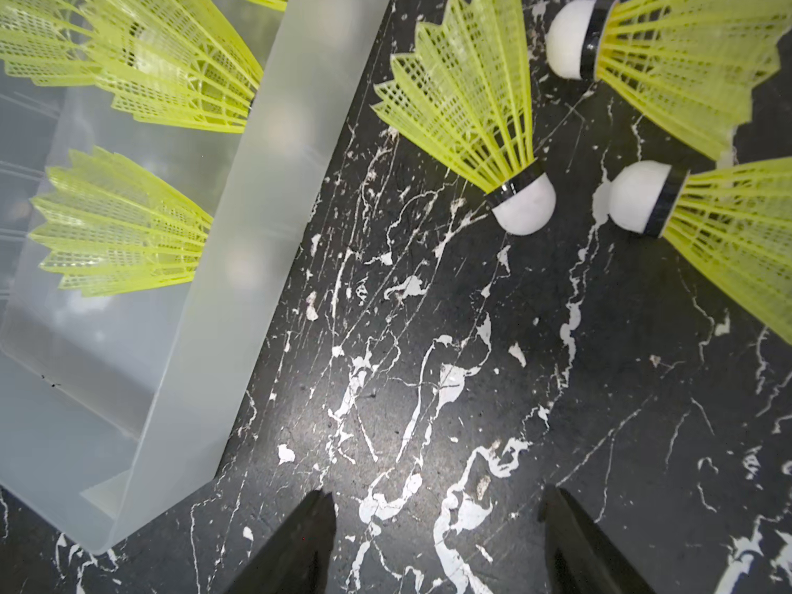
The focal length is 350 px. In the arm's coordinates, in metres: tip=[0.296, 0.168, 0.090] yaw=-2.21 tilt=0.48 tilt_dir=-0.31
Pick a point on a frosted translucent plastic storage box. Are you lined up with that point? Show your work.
Frosted translucent plastic storage box: pixel (97, 389)
Spot straight below the gripper: (467, 413)
Error right in the picture ≈ -0.222 m
Error up in the picture ≈ 0.001 m
Picture right, in the arm's axes = (cos(yaw), sin(yaw)) = (cos(-2.21), sin(-2.21)) = (-0.597, -0.803)
Picture up, in the arm's axes = (-sin(yaw), cos(yaw)) = (0.803, -0.597)
Move = error right * picture right + error up * picture up = -0.222 * (-0.597, -0.803) + 0.001 * (0.803, -0.597) = (0.133, 0.178) m
Target = tip + move = (0.296, 0.168) + (0.133, 0.178) = (0.429, 0.346) m
Distance to move = sqrt(0.133^2 + 0.178^2) = 0.222 m
Lined up (within 0.02 m)? 0.222 >= 0.02, so no
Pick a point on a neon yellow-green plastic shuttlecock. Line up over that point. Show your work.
Neon yellow-green plastic shuttlecock: pixel (125, 231)
Spot straight below the gripper: (467, 413)
Error right in the picture ≈ -0.141 m
Error up in the picture ≈ 0.077 m
Picture right, in the arm's axes = (cos(yaw), sin(yaw)) = (cos(-2.21), sin(-2.21)) = (-0.597, -0.803)
Picture up, in the arm's axes = (-sin(yaw), cos(yaw)) = (0.803, -0.597)
Move = error right * picture right + error up * picture up = -0.141 * (-0.597, -0.803) + 0.077 * (0.803, -0.597) = (0.146, 0.067) m
Target = tip + move = (0.296, 0.168) + (0.146, 0.067) = (0.442, 0.235) m
Distance to move = sqrt(0.146^2 + 0.067^2) = 0.161 m
Lined up before moving (within 0.02 m)? 0.161 >= 0.02, so no
